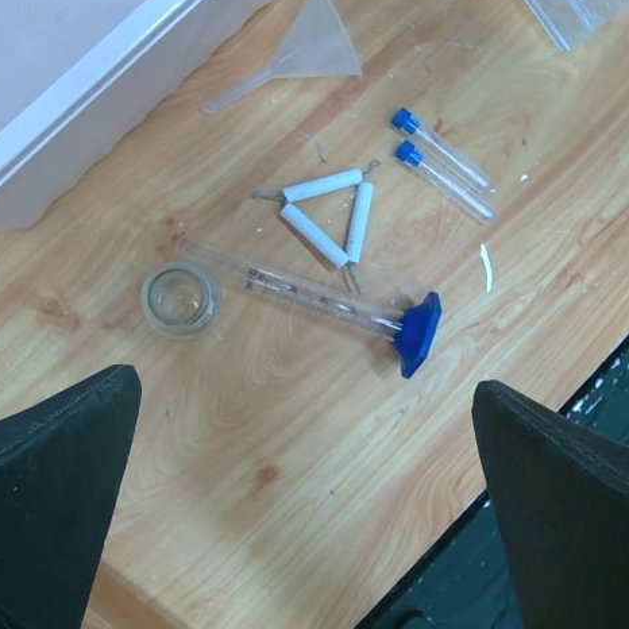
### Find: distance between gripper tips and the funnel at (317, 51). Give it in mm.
298 mm

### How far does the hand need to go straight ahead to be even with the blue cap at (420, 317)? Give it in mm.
147 mm

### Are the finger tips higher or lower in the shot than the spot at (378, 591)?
Higher

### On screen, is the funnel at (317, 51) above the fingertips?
Yes

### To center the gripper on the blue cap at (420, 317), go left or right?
Right

